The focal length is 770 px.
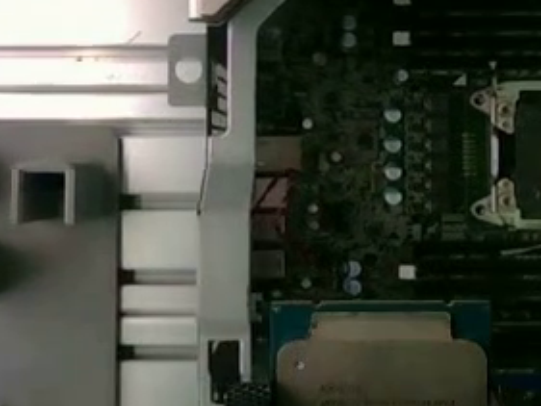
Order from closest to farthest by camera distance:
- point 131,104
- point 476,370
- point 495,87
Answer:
1. point 476,370
2. point 495,87
3. point 131,104

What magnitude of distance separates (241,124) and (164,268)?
18.0cm

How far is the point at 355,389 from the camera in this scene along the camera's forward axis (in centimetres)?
15.6

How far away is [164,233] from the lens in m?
0.418

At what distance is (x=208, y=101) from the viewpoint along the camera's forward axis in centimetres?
25.7

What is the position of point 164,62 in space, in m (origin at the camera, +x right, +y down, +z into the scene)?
(-0.057, -0.076, 0.412)

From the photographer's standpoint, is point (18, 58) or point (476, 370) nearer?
point (476, 370)

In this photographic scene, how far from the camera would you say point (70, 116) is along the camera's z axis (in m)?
0.417

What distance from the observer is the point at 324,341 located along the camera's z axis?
0.514ft

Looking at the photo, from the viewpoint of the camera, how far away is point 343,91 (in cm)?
38.5

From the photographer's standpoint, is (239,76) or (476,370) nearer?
(476,370)

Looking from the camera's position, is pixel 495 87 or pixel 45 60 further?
pixel 45 60

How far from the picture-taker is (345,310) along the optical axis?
0.164m

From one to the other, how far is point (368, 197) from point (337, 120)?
0.042m

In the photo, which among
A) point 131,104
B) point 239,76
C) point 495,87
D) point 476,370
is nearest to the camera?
point 476,370

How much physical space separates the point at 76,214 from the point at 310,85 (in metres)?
0.131

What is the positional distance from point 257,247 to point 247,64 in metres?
0.141

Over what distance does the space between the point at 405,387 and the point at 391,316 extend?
0.048ft

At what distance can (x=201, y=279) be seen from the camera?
244 millimetres

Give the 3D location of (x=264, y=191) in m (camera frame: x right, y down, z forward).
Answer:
(-0.002, -0.006, 0.362)

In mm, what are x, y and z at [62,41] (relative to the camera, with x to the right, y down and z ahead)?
(-112, -88, 416)

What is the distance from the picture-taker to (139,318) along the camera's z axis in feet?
1.382

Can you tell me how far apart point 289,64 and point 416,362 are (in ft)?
0.832
